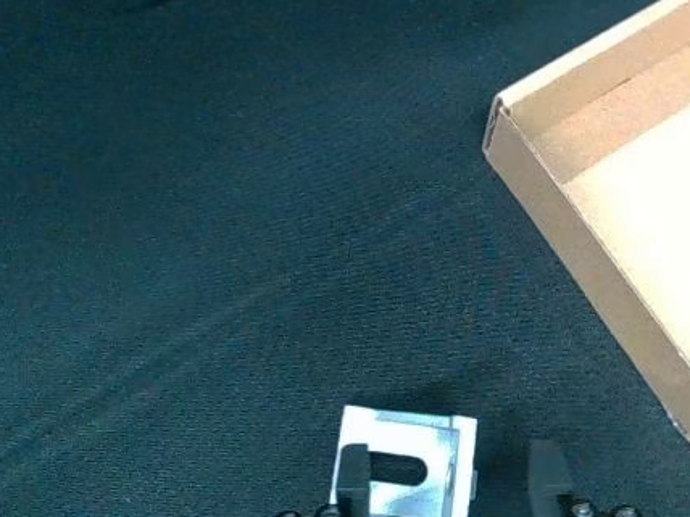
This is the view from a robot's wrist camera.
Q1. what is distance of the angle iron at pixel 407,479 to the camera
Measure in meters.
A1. Approx. 0.191 m.

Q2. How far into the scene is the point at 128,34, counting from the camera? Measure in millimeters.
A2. Approx. 256 mm.

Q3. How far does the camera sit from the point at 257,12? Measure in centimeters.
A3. Approx. 25.6 cm.

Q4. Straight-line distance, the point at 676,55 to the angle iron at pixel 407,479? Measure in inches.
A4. Approx. 7.5 in.

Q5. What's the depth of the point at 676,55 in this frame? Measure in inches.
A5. Approx. 9.4 in.

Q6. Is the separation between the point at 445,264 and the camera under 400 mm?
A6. Yes.

